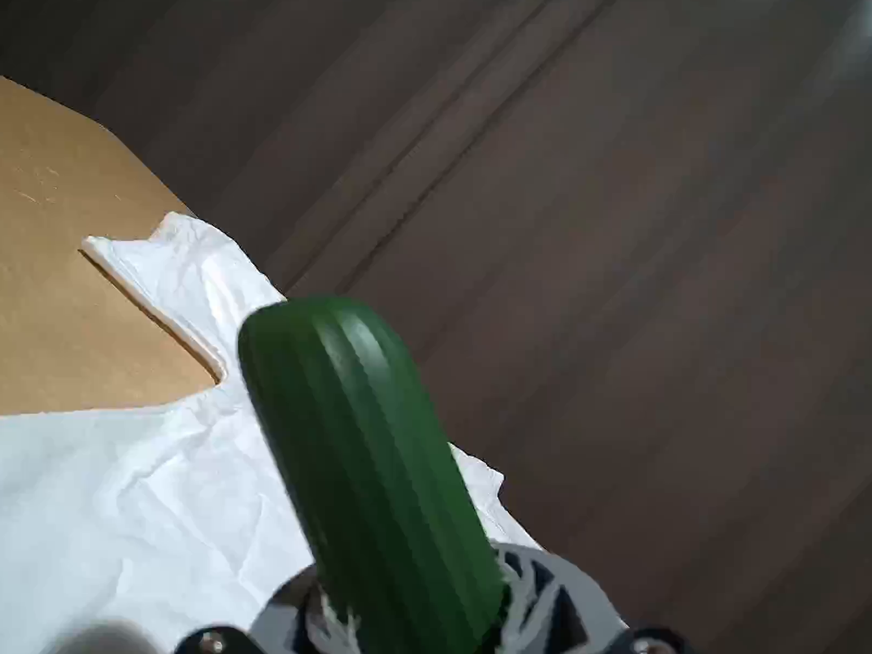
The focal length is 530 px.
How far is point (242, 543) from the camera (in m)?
0.177
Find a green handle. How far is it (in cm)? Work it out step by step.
Position in the image: (369, 510)
Opposite edges: (311, 551), (466, 486)
Span in the image = sqrt((466 - 311)^2 + (551 - 486)^2) = 168 px
True span: about 2.9 cm
Distance from the camera = focal length * true span / span in the image = 530 * 2.9 / 168 = 9.1 cm
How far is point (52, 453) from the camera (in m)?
0.137
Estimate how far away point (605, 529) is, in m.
1.056
